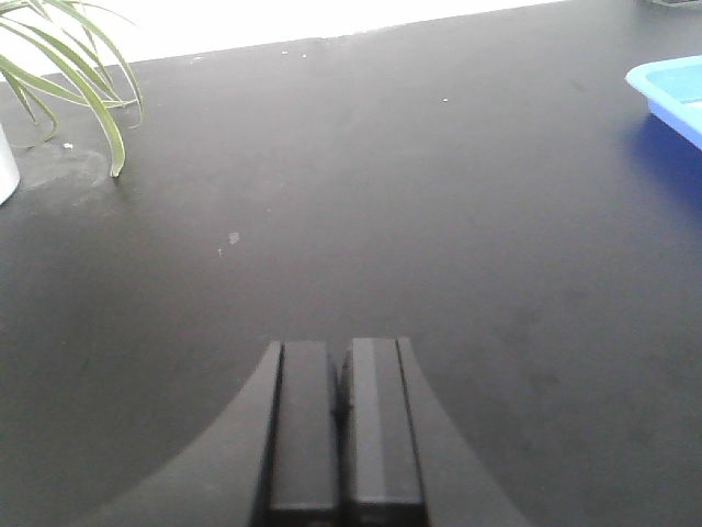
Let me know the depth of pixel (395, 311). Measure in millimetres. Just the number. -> 317
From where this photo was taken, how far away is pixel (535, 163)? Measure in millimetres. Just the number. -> 428
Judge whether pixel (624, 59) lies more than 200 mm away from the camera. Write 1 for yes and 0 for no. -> 1
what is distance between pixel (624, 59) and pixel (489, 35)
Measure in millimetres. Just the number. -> 173
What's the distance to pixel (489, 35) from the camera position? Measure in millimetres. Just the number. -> 683
